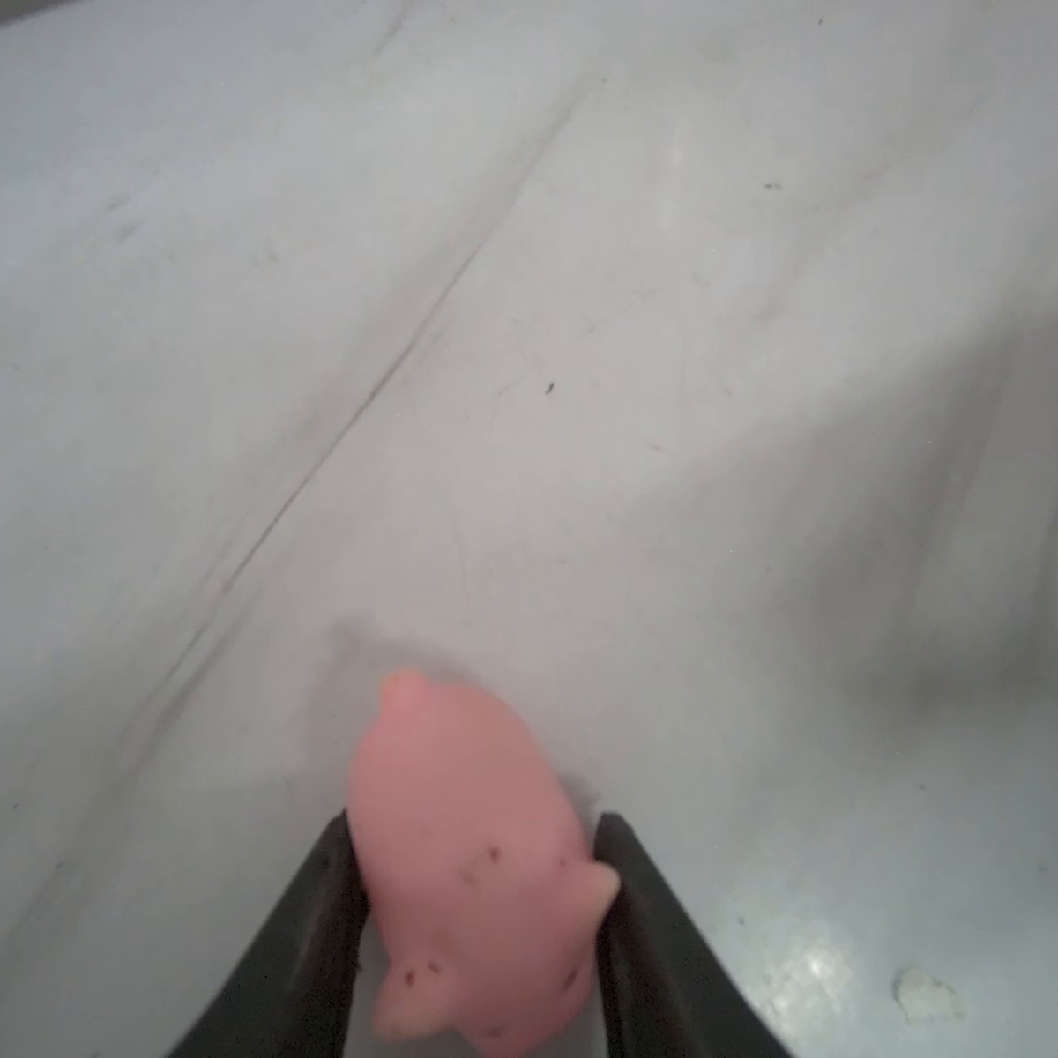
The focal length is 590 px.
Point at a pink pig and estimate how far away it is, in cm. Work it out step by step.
Location: (491, 890)
Opposite edges: (363, 876), (588, 848)
Size in pixels = √((588 − 363)² + (876 − 848)²) = 227 px
Actual size ≈ 3.1 cm
Distance = focal length × actual size / size in pixels = 590 × 3.1 / 227 = 8.1 cm
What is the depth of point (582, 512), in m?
0.112
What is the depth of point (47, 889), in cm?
9.6
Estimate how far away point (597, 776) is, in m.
0.101
